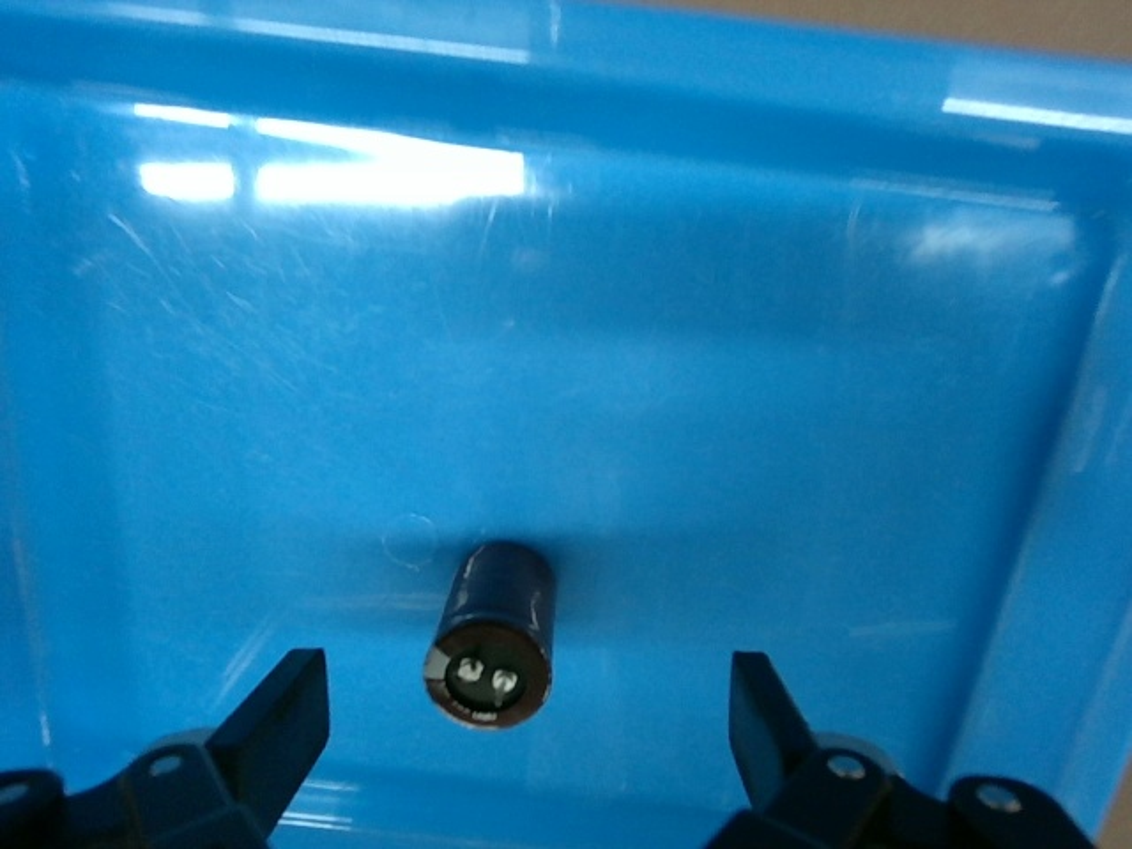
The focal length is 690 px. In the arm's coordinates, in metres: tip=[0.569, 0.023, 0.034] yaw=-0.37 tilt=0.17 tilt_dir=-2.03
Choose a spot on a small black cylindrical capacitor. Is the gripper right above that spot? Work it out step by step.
Small black cylindrical capacitor: at (490, 637)
Spot straight below the gripper: (528, 691)
Gap right in the picture: about -0.008 m
Gap up in the picture: about 0.017 m
Picture right, in the arm's axes = (cos(yaw), sin(yaw)) = (cos(-0.37), sin(-0.37)) = (0.932, -0.362)
Picture up, in the arm's axes = (-sin(yaw), cos(yaw)) = (0.362, 0.932)
Move = gap right * picture right + gap up * picture up = -0.008 * (0.932, -0.362) + 0.017 * (0.362, 0.932) = (-0.001, 0.019) m
Target = tip + move = (0.569, 0.023) + (-0.001, 0.019) = (0.568, 0.042) m
Distance to move = sqrt((-0.001)^2 + 0.019^2) = 0.019 m
Lined up (within 0.02 m)? 0.019 < 0.02, so yes
